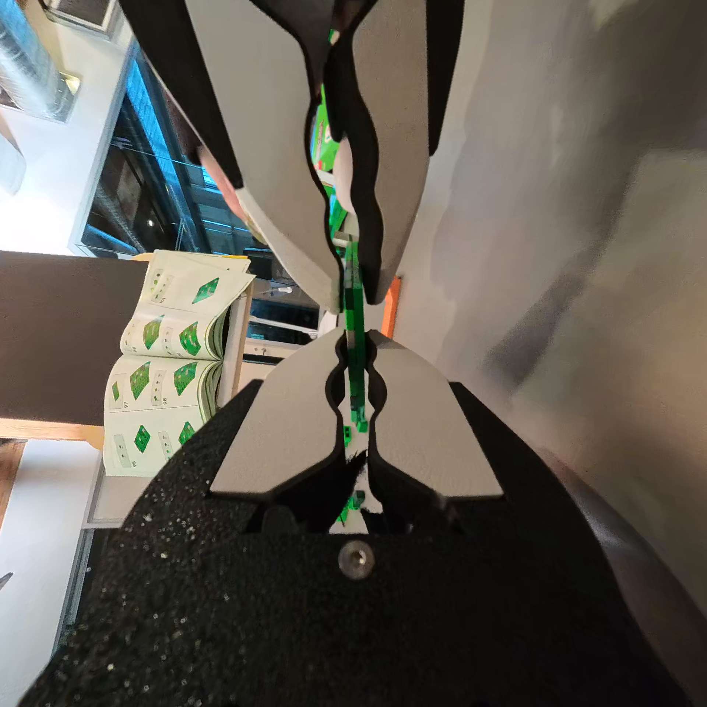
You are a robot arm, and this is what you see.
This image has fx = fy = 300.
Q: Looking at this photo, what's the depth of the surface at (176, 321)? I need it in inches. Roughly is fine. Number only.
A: 18
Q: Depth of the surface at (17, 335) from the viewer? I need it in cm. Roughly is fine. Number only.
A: 50
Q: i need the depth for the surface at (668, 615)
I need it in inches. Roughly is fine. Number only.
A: 3
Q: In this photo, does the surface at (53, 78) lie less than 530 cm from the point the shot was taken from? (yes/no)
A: yes
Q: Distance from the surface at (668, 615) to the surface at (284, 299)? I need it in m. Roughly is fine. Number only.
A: 4.19
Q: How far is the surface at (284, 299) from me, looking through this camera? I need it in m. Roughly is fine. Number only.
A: 4.06
